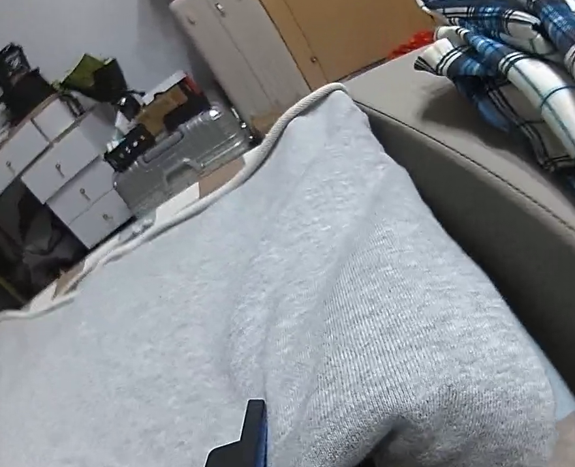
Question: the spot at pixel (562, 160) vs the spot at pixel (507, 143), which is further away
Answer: The spot at pixel (507, 143)

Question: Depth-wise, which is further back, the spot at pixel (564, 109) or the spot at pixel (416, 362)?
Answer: The spot at pixel (564, 109)

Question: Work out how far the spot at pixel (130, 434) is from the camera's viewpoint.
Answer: Around 17.1 cm

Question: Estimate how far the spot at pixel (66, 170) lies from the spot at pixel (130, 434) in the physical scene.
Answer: Around 153.3 cm

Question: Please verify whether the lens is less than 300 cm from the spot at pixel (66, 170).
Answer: Yes

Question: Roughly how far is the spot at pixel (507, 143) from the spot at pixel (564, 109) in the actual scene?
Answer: Around 5.2 cm

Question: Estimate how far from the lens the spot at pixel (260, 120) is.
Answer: Around 142.1 cm

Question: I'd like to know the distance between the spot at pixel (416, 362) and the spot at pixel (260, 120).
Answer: Around 141.1 cm

